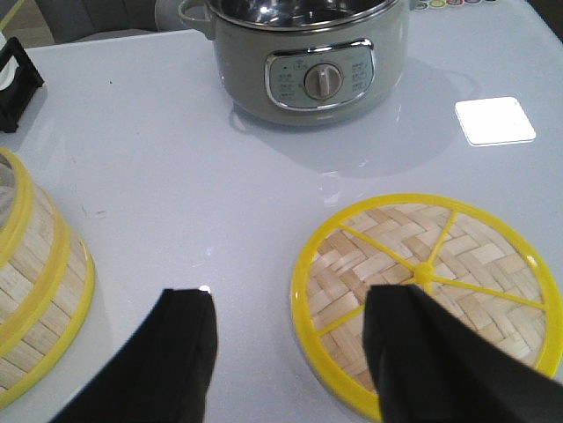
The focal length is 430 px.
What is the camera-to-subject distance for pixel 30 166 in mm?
562

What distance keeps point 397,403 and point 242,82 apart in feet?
1.55

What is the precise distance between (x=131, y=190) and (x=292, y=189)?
19.2 centimetres

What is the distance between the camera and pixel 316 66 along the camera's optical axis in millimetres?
456

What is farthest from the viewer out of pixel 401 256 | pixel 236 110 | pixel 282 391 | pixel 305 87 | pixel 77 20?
pixel 77 20

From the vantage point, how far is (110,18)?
1.39 m

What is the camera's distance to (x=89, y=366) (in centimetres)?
38.2

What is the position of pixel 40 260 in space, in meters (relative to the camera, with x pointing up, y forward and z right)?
(-0.048, 0.358, -0.195)

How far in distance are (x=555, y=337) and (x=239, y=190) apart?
326 mm

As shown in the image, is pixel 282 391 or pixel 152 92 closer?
pixel 282 391

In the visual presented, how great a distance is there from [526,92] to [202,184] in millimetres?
424

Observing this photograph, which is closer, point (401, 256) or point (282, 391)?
point (282, 391)

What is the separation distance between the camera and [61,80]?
687 mm

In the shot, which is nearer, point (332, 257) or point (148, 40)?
point (332, 257)

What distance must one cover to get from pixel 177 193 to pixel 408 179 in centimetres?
26.4

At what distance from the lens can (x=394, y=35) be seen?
1.589 feet

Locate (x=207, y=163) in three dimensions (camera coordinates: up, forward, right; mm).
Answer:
(47, 533, -88)

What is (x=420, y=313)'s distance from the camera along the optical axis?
0.10m

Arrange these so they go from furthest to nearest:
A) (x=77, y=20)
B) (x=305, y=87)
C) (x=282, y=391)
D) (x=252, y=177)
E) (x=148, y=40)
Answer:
(x=77, y=20) > (x=148, y=40) > (x=252, y=177) > (x=305, y=87) > (x=282, y=391)

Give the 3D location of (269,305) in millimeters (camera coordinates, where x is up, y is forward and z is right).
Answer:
(-96, 401, -8)

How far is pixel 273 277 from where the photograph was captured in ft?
1.38

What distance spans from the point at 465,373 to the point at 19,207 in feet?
1.16

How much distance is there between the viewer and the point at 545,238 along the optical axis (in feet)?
1.37
